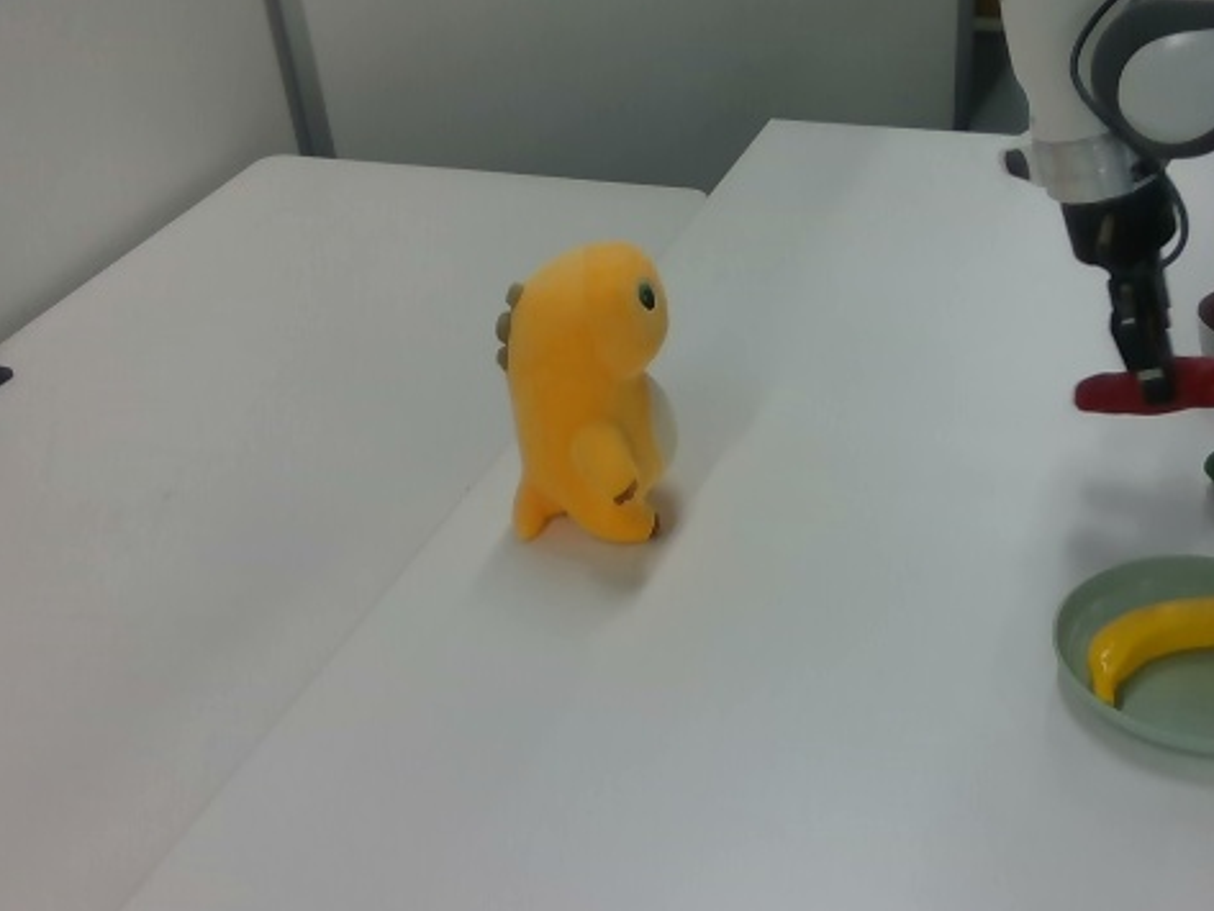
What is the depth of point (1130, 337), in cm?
111.8
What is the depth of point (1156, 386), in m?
1.174
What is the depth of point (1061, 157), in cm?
107.4
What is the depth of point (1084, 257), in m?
1.128
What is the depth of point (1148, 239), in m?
1.103
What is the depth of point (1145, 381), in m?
1.174
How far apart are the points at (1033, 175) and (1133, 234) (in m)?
0.087
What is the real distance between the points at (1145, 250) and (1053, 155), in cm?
9.8
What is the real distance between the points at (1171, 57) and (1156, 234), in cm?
20.6
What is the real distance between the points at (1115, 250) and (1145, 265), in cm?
5.0
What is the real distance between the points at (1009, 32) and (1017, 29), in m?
0.010
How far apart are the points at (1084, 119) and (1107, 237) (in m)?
0.092
